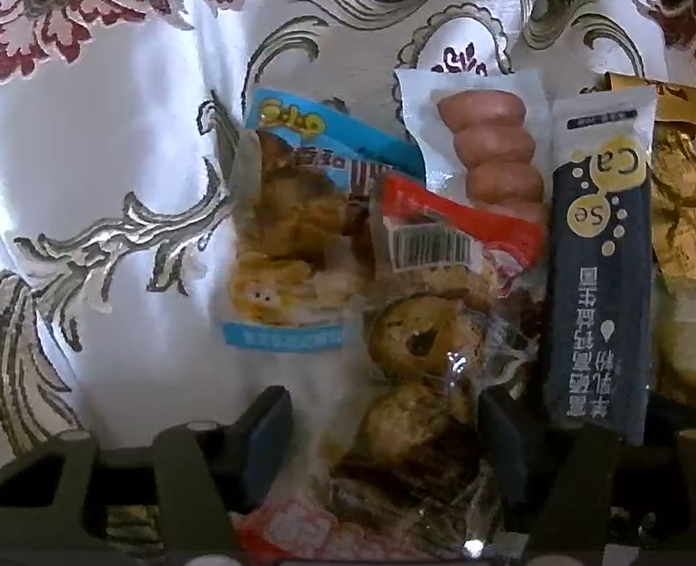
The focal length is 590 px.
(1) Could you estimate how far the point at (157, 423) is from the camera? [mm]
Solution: 154 mm from the camera.
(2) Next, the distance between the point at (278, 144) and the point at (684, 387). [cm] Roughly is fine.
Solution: roughly 17 cm
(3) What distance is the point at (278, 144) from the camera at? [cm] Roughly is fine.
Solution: Maybe 19 cm.
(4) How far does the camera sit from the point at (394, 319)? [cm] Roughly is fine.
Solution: Estimated at 16 cm.
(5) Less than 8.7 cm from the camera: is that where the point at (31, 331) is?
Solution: no
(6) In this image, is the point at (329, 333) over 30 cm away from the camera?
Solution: no
